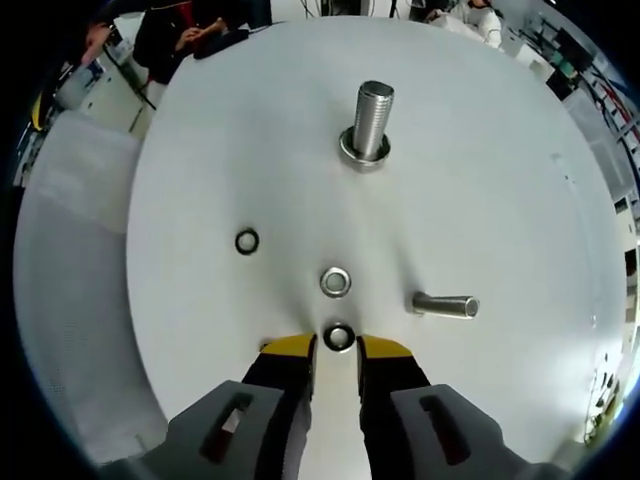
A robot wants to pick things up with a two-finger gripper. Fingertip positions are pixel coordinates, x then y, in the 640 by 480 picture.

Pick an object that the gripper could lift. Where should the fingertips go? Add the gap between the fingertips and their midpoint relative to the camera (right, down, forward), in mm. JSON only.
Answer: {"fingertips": [[346, 116], [395, 133]], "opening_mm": 32, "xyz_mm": [27, -75, 114]}

